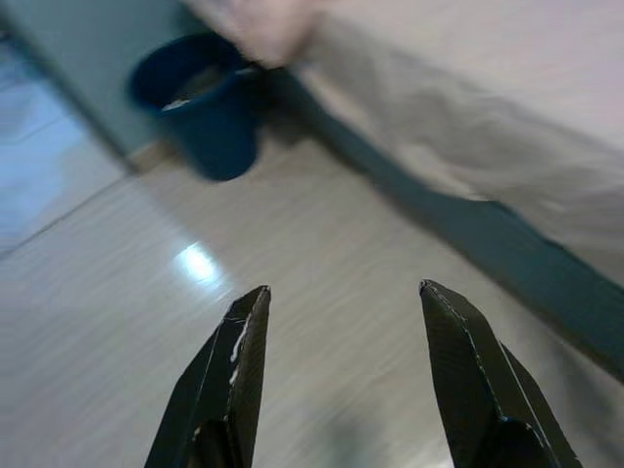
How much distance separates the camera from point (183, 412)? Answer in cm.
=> Its depth is about 7.0 centimeters.
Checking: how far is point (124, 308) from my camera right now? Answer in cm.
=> 95.2 centimeters from the camera.
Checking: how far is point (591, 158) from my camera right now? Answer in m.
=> I'd say 0.425 meters.
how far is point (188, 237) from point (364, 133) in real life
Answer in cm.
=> 54.6 centimeters
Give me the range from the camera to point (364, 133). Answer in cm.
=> It's 74.9 centimeters away.
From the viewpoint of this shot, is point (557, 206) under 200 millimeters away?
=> No.
